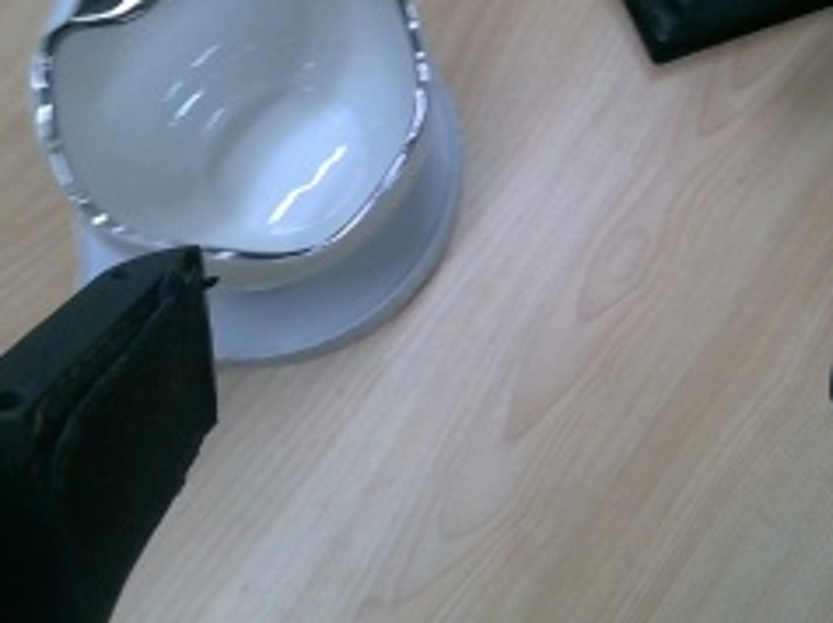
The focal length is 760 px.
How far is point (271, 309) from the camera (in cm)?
30.2
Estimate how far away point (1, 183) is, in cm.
34.7
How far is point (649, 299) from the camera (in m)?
0.30
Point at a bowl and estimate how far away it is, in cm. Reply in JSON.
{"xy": [229, 99], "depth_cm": 32.1}
